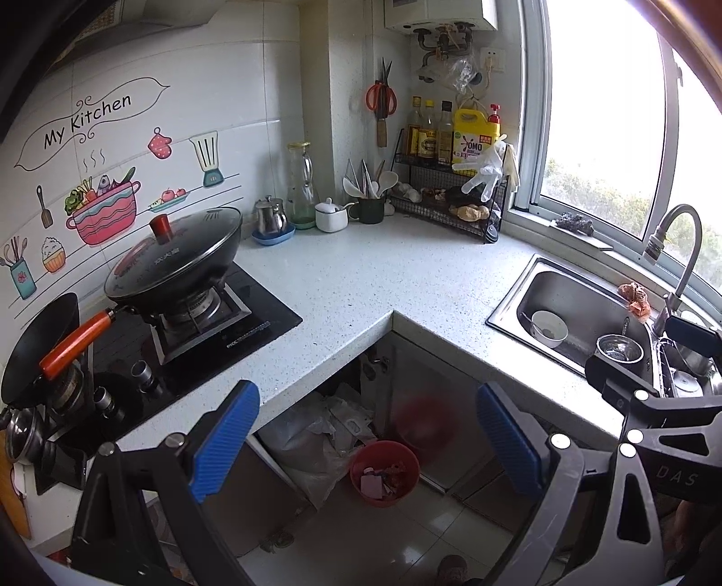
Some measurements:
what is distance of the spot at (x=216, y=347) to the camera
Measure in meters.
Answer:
approximately 0.429 meters
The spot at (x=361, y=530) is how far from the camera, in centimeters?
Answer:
approximately 74.4 centimeters
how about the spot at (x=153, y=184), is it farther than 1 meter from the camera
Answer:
nope
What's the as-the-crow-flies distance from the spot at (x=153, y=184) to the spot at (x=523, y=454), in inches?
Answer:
approximately 32.8 inches
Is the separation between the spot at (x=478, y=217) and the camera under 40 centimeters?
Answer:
nope
